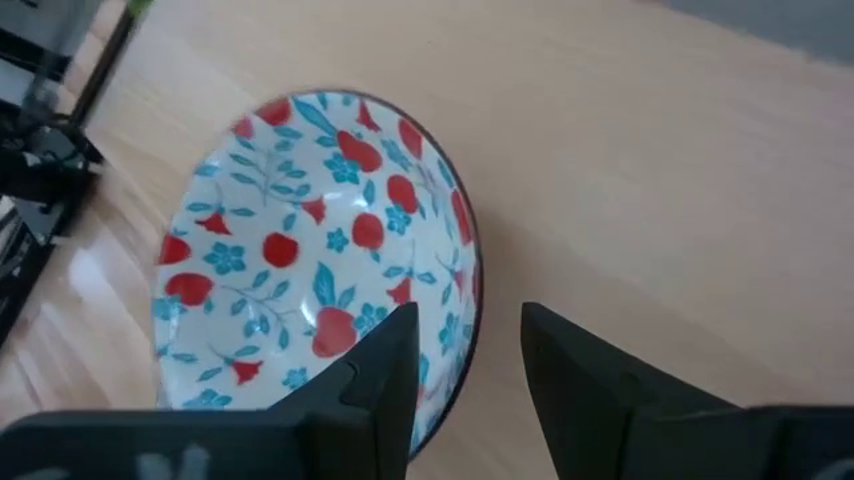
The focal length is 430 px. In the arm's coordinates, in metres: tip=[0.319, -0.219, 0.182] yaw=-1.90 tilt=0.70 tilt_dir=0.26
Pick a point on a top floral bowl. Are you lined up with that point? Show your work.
Top floral bowl: at (322, 235)
Spot straight below the gripper: (514, 320)
Gap right in the picture ≈ -0.063 m
Gap up in the picture ≈ 0.030 m
Picture right, in the arm's axes = (cos(yaw), sin(yaw)) = (cos(-1.90), sin(-1.90)) = (-0.323, -0.946)
Picture up, in the arm's axes = (-sin(yaw), cos(yaw)) = (0.946, -0.323)
Move = gap right × picture right + gap up × picture up = -0.063 × (-0.323, -0.946) + 0.030 × (0.946, -0.323) = (0.049, 0.050) m
Goal = tip + move = (0.319, -0.219) + (0.049, 0.050) = (0.368, -0.169) m
Length of the move = √(0.049² + 0.050²) = 0.070 m
Lined up (within 0.02 m)? 0.070 ≥ 0.02, so no
